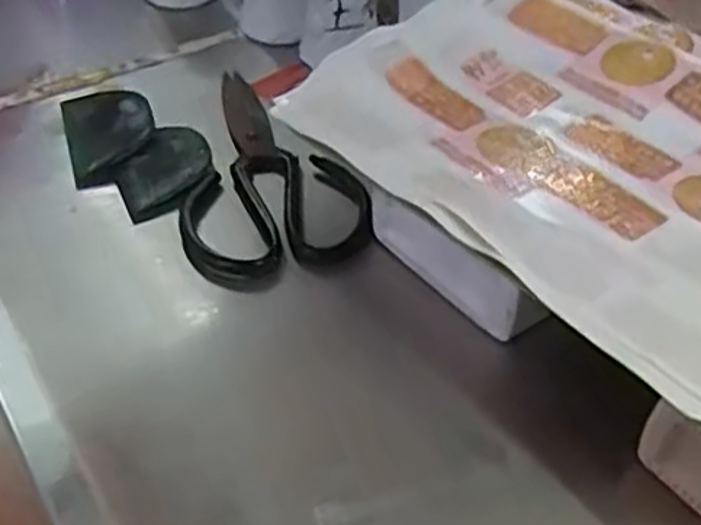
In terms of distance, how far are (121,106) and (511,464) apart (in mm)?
333

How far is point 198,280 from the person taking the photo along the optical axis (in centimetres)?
46.6

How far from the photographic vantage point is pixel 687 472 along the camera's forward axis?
1.218ft

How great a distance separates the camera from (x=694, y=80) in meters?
0.481

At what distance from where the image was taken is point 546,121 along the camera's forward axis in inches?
19.04

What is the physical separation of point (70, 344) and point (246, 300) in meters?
0.095

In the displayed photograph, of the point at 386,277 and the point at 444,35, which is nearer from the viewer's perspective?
the point at 386,277

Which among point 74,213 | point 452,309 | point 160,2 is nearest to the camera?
point 452,309

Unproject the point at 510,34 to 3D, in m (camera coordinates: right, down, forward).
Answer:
(0.095, -0.137, 0.524)

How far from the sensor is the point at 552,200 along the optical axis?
0.431m

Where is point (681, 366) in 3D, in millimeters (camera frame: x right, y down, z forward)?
(129, 41, 343)

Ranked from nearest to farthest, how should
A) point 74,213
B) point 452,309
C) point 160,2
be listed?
point 452,309 < point 74,213 < point 160,2

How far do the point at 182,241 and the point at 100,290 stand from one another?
0.166 ft

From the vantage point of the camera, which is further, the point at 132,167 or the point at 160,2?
the point at 160,2

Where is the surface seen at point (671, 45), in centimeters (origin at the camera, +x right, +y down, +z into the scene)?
(18.5, -12.5, 50.6)

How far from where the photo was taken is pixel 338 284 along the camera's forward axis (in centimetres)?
46.6

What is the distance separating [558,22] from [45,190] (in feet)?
1.058

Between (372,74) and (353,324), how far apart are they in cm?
14.2

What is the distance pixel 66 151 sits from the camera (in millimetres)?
533

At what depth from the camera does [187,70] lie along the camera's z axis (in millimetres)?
626

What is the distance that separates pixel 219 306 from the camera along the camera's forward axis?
1.504 ft

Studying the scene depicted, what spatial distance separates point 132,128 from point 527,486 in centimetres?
32.3
